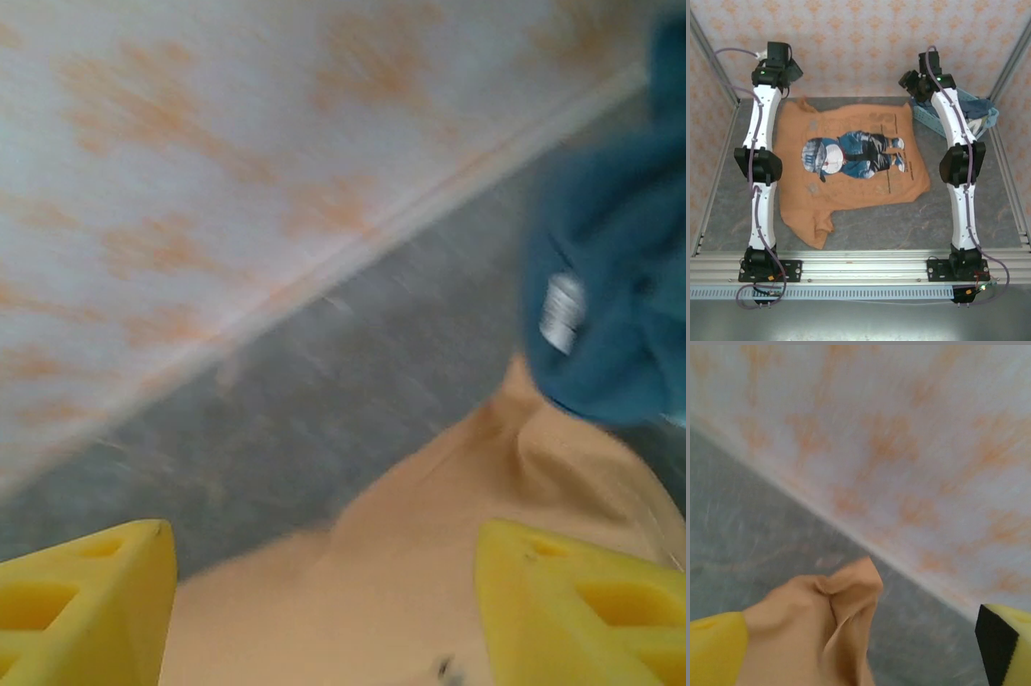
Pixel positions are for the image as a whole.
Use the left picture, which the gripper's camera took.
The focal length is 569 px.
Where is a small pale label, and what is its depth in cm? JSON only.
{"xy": [560, 312], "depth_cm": 15.6}
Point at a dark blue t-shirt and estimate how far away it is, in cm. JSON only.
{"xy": [664, 207], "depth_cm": 13.8}
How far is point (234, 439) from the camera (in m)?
0.370
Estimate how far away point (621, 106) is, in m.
0.258
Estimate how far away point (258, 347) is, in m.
0.368
